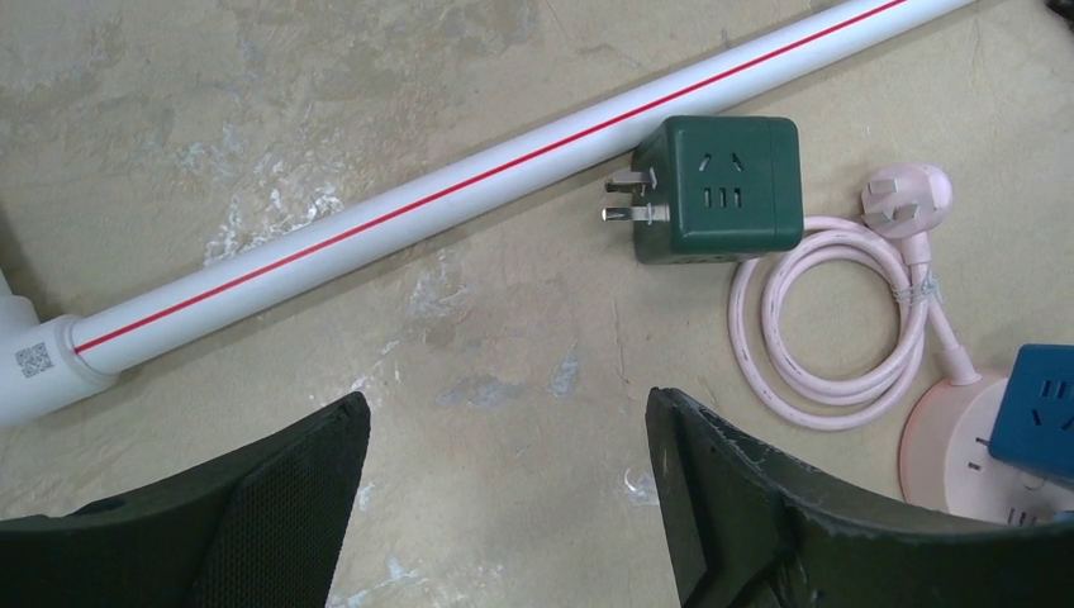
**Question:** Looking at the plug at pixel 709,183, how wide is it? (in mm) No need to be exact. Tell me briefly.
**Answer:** Maybe 76 mm.

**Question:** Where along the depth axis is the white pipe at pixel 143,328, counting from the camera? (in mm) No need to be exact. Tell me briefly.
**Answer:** Close to 214 mm.

